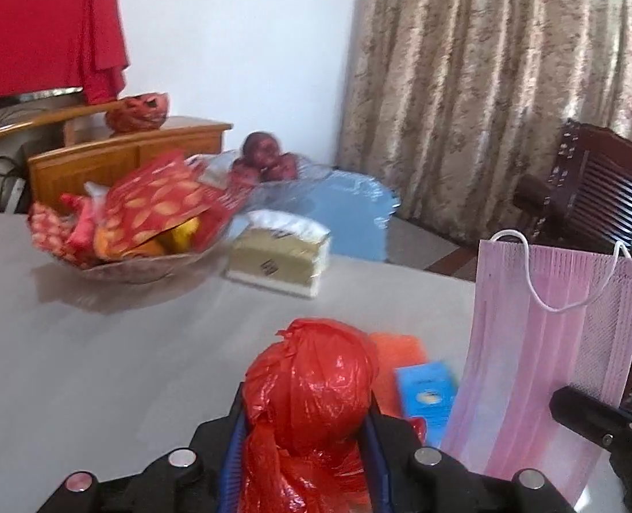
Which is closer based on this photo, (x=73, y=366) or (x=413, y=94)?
(x=73, y=366)

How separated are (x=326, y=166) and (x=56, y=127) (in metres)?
0.992

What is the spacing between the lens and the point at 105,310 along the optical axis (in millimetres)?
360

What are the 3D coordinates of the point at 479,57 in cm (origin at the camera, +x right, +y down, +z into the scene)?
(95.8, -120.4, 168.0)

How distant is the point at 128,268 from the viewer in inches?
13.57

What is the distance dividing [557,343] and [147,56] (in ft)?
5.863

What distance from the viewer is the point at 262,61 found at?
182.7 cm

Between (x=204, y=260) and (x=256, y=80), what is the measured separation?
1733mm

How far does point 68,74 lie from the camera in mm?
860

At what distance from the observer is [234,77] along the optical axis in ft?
5.723

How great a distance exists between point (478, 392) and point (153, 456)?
0.768 ft

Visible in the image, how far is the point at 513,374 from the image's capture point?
0.507 feet

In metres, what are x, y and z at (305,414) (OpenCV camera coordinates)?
(-0.003, 0.043, 0.090)

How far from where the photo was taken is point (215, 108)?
5.732ft

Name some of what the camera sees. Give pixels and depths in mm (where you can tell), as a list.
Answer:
- dark wooden chair (602, 208)
- tissue box (281, 254): 424 mm
- crumpled red plastic bag (312, 403): 91 mm
- grey table (16, 369): 250 mm

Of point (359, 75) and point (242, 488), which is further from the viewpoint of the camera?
point (359, 75)

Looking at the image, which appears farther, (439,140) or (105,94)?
(439,140)

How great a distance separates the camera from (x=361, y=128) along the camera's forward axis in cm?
240.2
